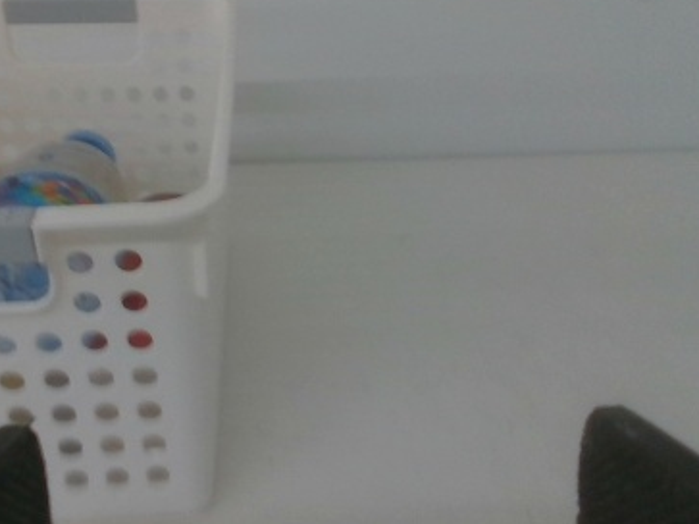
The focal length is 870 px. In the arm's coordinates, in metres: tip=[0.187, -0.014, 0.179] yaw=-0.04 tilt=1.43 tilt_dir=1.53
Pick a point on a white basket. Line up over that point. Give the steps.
White basket: pixel (151, 257)
Where the gripper would land: below the picture
Gap right in the picture ~ -0.045 m
Gap up in the picture ~ 0.141 m
Picture right, in the arm's axes = (cos(yaw), sin(yaw)) = (cos(-0.04), sin(-0.04)) = (0.999, -0.040)
Picture up, in the arm's axes = (-sin(yaw), cos(yaw)) = (0.040, 0.999)
Move = gap right * picture right + gap up * picture up = -0.045 * (0.999, -0.040) + 0.141 * (0.040, 0.999) = (-0.039, 0.143) m
Goal = tip + move = (0.187, -0.014) + (-0.039, 0.143) = (0.148, 0.129) m
Length of the move = sqrt((-0.039)**2 + 0.143**2) = 0.148 m
Lined up before moving (within 0.02 m)? 0.148 >= 0.02, so no
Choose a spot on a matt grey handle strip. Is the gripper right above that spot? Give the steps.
Matt grey handle strip: pixel (70, 10)
Where the gripper would land: below the picture
Gap right in the picture ~ -0.119 m
Gap up in the picture ~ 0.395 m
Picture right, in the arm's axes = (cos(yaw), sin(yaw)) = (cos(-0.04), sin(-0.04)) = (0.999, -0.040)
Picture up, in the arm's axes = (-sin(yaw), cos(yaw)) = (0.040, 0.999)
Move = gap right * picture right + gap up * picture up = -0.119 * (0.999, -0.040) + 0.395 * (0.040, 0.999) = (-0.103, 0.399) m
Goal = tip + move = (0.187, -0.014) + (-0.103, 0.399) = (0.084, 0.385) m
Length of the move = sqrt((-0.103)**2 + 0.399**2) = 0.412 m
Lined up (within 0.02 m)? 0.412 >= 0.02, so no
